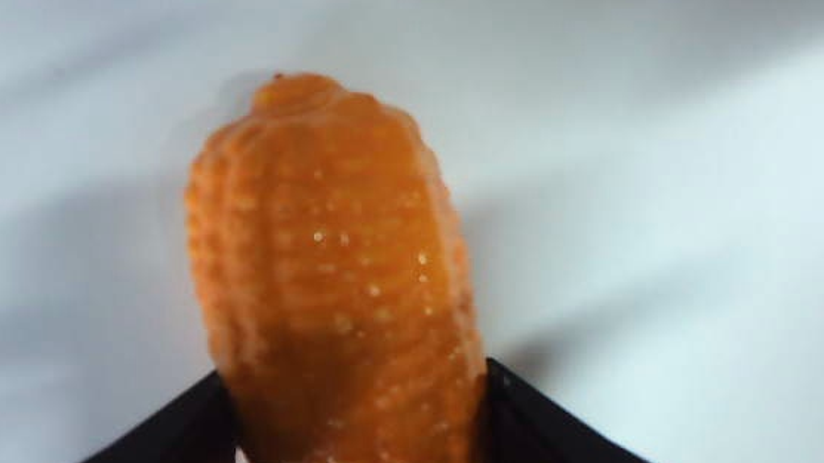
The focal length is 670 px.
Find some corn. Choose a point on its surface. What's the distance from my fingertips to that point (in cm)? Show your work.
Where the fingertips would meet: pixel (360, 383), depth ≈ 13.3 cm
Corn: pixel (328, 247), depth ≈ 10.2 cm
Forward = object depth − fingertip depth = 10.2 − 13.3 = -3.1 cm
Right of the fingertips ≈ -0.5 cm
Down from the fingertips ≈ -2.7 cm
Total distance = √(forward² + right² + down²) = √((-3.1)² + (-0.5)² + (-2.7)²) = 4.1 cm
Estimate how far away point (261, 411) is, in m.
0.11
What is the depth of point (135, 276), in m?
0.15
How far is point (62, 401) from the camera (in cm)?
15.1
